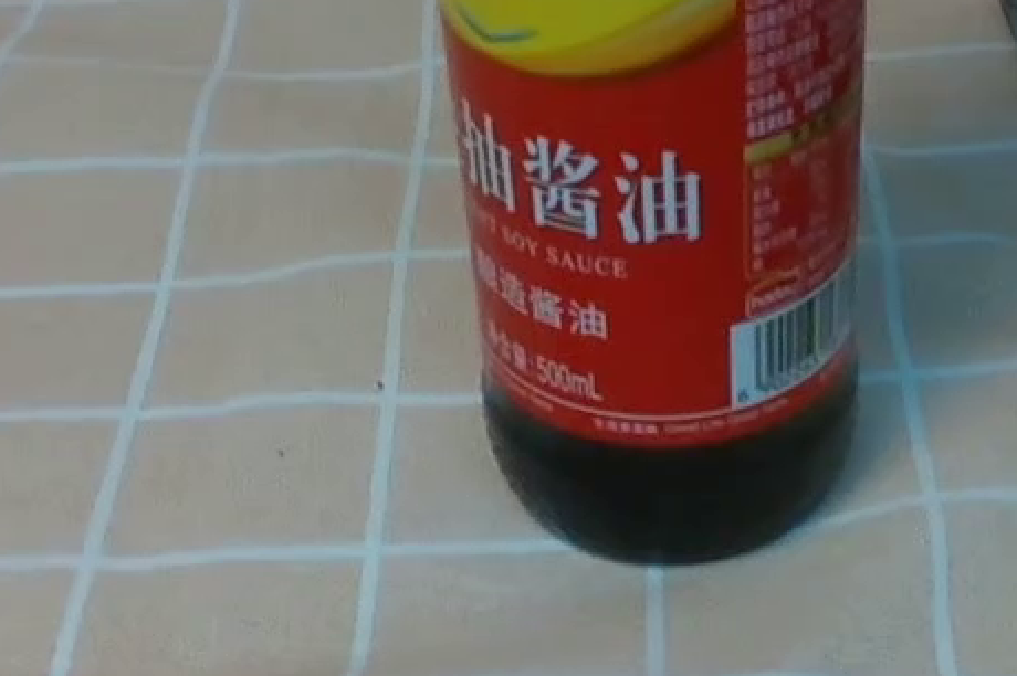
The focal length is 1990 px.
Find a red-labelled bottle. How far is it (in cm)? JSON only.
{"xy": [648, 120], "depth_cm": 27.5}
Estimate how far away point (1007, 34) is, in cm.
46.1
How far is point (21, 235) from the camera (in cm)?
41.1
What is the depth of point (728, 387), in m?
0.31
